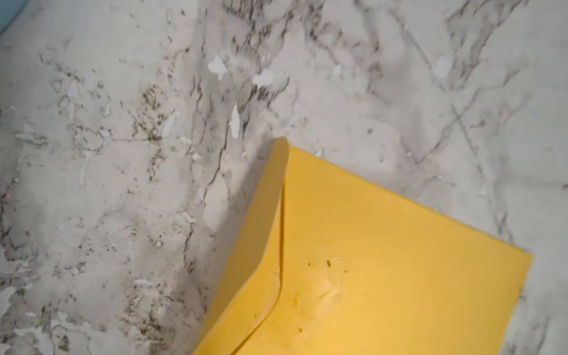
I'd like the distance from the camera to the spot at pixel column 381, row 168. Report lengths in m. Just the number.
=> 0.169
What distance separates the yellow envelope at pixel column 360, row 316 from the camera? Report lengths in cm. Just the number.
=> 14.8
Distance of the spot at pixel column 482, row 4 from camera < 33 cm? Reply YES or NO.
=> YES
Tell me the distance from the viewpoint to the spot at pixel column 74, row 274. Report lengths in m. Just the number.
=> 0.136
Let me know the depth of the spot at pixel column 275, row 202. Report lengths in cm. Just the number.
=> 14.4
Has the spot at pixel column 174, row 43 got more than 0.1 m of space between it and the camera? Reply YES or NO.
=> YES
